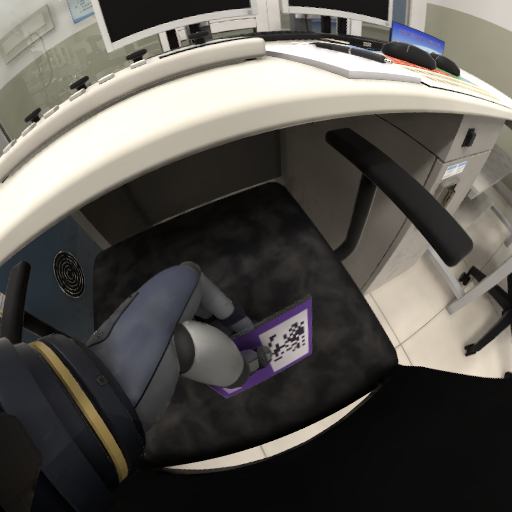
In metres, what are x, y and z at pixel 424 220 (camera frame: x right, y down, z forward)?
(0.180, -0.038, 0.195)

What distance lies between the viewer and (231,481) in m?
0.158

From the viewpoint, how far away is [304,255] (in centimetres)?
35.7

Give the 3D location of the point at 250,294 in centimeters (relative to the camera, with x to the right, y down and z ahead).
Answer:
(-0.8, 5.7, 33.1)

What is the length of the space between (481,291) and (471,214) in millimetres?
545

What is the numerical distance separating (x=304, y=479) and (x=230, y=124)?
27.1 centimetres

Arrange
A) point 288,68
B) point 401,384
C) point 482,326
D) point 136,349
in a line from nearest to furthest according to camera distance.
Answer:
point 136,349 → point 288,68 → point 401,384 → point 482,326

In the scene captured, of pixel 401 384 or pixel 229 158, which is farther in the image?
pixel 229 158

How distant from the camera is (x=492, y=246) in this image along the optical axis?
32.38 inches

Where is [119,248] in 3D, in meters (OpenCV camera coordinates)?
(-0.280, -0.015, 0.410)

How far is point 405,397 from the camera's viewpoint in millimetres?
162

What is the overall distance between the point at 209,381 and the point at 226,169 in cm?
93.3

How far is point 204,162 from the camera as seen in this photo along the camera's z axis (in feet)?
2.790

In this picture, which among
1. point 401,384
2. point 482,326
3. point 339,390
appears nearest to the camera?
point 401,384

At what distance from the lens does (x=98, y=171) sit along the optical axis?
0.102 meters

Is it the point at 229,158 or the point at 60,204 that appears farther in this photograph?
the point at 229,158

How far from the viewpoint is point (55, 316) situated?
1.607 feet

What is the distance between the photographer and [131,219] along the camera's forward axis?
0.750m

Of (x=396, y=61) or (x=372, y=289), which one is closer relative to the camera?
(x=396, y=61)

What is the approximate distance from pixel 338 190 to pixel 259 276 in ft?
1.528

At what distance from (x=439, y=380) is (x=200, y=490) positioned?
0.859 ft

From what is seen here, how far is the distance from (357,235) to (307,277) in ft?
0.411

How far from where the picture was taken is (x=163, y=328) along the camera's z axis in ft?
0.272
